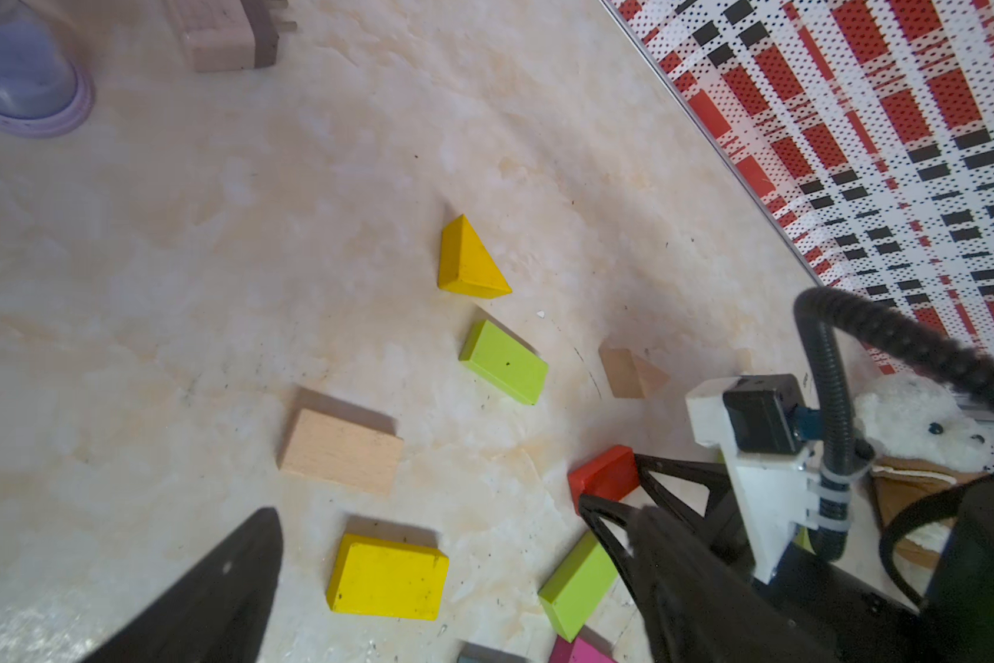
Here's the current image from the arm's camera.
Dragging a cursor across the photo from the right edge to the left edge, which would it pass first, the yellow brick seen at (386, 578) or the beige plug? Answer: the yellow brick
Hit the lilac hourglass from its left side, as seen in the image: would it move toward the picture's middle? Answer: yes
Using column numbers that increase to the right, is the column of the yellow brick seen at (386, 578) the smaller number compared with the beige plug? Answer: no
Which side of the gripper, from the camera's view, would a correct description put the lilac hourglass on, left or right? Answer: left
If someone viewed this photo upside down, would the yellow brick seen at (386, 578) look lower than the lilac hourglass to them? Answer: no
